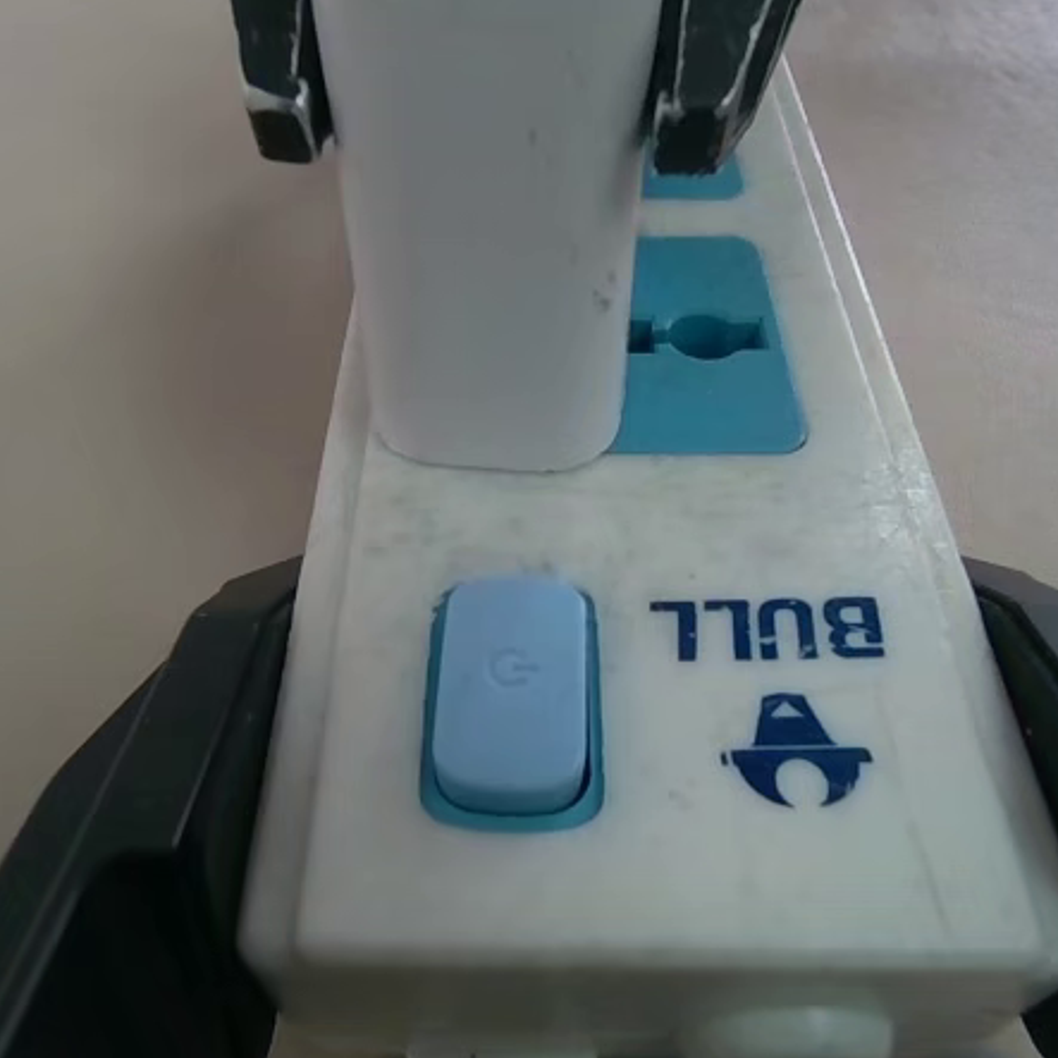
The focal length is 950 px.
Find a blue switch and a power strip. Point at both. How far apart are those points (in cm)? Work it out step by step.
Blue switch: at (509, 705), depth ≈ 6.9 cm
Power strip: at (657, 727), depth ≈ 7.1 cm
Gap across the image ≈ 1.1 cm
Depth gap = 7.1 - 6.9 = 0.2 cm
Total distance = √(gap across the image² + depth gap²) = √(1.1² + 0.2²) = 1.1 cm
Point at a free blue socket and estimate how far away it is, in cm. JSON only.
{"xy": [710, 347], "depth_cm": 10.3}
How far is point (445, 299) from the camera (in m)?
0.075
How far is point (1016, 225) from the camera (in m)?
0.167
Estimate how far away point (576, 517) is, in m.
0.084
